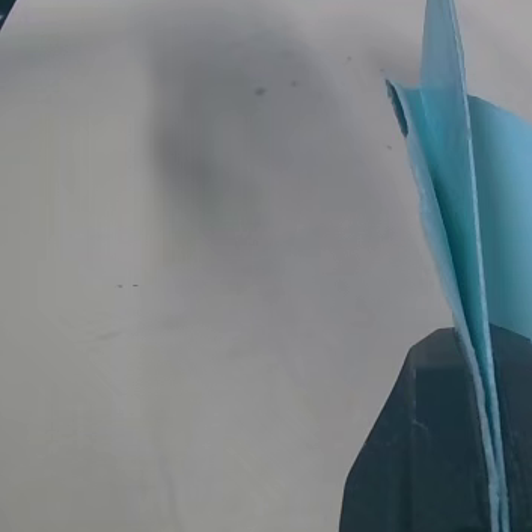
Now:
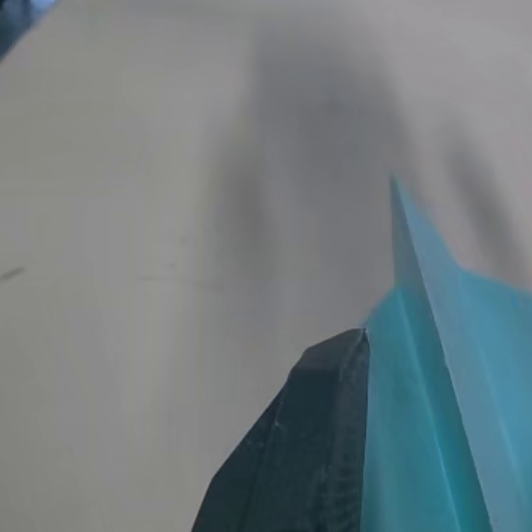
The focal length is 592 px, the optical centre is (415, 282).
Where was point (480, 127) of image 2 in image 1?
[415, 66]
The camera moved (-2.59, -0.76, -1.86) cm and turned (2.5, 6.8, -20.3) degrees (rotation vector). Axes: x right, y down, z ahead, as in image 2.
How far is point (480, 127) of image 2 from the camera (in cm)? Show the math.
In image 1: (415, 66)
Lens distortion: small
Without the rotation = (415, 66) rotated by (-2.5, -6.8, 20.3) degrees = (416, 95)
Disparity in x = 416 - 480 = -64 px
Pixels from centre = 416 - 415 = 1 px
Depth = (focal length * move right - pixels from centre * move ahead) / disparity = (592 * (-2.59) - 1 * (-1.86)) / (-64) = (-1533.28 - (-1.86)) / (-64) = -1531.42 / (-64) = 23.9 cm
